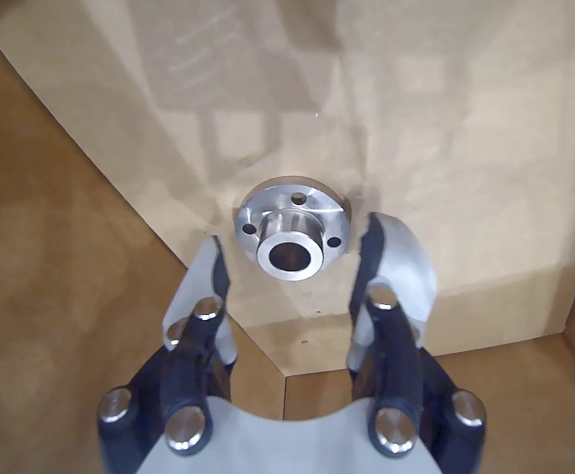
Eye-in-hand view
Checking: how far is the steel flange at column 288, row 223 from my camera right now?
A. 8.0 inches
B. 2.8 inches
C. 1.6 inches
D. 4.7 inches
D
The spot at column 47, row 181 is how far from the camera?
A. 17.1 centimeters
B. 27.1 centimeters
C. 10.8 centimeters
C
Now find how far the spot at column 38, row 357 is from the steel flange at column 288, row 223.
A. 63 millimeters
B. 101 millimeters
B
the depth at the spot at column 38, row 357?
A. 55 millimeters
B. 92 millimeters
B
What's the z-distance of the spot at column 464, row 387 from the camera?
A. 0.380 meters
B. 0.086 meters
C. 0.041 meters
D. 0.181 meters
D
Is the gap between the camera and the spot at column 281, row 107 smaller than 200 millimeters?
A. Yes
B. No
A
